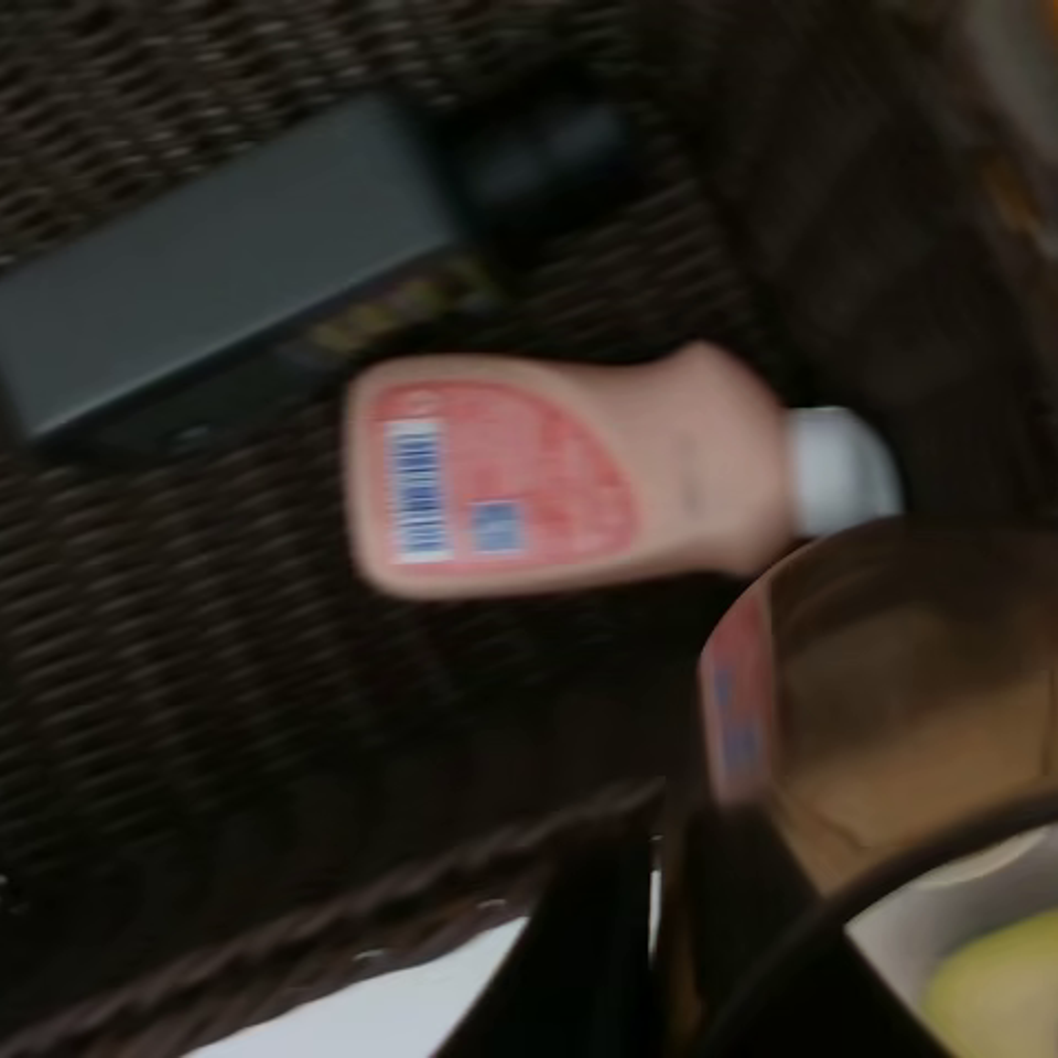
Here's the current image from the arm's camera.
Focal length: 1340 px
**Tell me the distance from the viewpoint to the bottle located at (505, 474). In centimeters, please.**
27.9 cm.

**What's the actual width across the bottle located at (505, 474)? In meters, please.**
0.045 m.

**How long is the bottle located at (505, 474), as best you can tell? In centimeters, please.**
11.3 cm.

